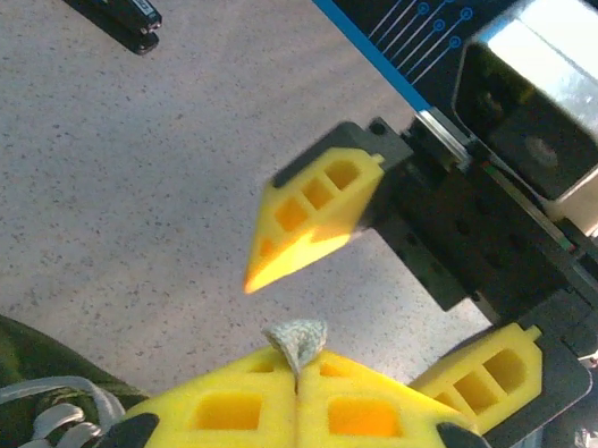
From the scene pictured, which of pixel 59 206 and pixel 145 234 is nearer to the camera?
pixel 59 206

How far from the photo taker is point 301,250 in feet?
0.532

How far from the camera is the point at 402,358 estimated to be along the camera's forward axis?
0.402 meters

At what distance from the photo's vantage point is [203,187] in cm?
37.5

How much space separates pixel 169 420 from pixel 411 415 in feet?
0.115

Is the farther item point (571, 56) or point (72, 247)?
point (72, 247)

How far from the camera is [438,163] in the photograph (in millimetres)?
164

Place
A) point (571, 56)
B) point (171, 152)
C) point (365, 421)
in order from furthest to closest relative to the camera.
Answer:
point (171, 152) → point (571, 56) → point (365, 421)

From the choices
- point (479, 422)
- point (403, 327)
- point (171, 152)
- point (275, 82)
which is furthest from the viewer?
point (275, 82)

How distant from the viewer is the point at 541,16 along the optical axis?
0.100 metres

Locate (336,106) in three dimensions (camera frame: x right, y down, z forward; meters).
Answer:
(0.048, -0.152, 0.565)

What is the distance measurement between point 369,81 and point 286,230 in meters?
0.555

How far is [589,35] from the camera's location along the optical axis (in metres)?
0.096

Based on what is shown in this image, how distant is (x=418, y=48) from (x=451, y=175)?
646 millimetres

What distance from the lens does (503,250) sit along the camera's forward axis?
6.04 inches

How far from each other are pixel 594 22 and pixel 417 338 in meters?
0.366

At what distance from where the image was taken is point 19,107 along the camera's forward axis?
31.6cm

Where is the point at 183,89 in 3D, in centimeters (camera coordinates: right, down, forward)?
(-11.2, -13.1, 42.2)

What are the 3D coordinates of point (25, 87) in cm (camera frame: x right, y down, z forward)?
(-20.8, -10.3, 32.6)

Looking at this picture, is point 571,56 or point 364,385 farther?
point 571,56

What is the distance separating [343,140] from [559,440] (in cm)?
45.4

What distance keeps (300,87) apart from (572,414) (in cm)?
47.4

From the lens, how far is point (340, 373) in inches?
3.11
